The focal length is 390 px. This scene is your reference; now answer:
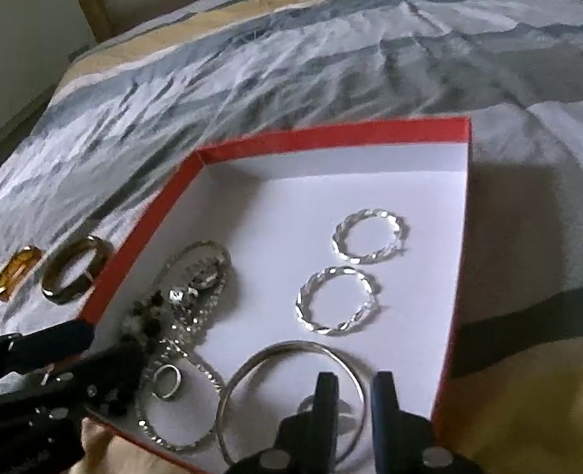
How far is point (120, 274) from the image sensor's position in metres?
0.237

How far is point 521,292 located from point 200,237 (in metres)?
0.209

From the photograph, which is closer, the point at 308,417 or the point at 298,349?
the point at 308,417

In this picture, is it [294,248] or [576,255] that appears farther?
[294,248]

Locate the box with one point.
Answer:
[452,260]

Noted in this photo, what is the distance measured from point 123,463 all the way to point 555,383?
8.16 inches

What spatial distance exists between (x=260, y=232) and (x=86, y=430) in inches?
6.48

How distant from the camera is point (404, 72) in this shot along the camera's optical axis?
368mm

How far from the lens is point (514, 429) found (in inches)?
4.44

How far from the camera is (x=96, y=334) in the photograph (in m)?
0.217

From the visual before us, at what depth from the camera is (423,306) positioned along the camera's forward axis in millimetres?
171

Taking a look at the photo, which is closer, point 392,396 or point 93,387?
point 392,396

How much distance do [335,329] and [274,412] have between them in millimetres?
48

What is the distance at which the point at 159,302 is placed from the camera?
0.237 metres

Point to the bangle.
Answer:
(290, 400)

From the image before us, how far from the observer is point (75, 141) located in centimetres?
70.1

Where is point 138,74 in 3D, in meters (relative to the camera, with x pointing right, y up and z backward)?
(-0.455, 0.474, -1.006)

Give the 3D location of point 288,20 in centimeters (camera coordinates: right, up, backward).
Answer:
(-2.8, 54.1, -87.1)

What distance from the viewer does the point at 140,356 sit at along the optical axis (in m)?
0.178
